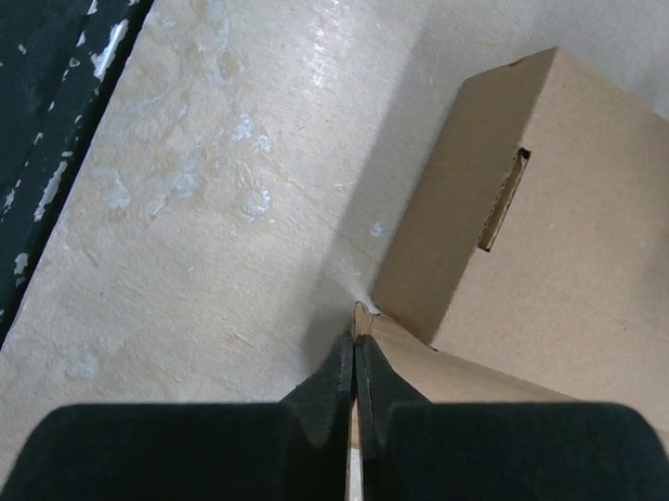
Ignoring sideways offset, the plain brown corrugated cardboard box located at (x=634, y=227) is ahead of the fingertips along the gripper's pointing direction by 0.021 metres.
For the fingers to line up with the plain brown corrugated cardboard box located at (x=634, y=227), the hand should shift 0.087 metres to the right.
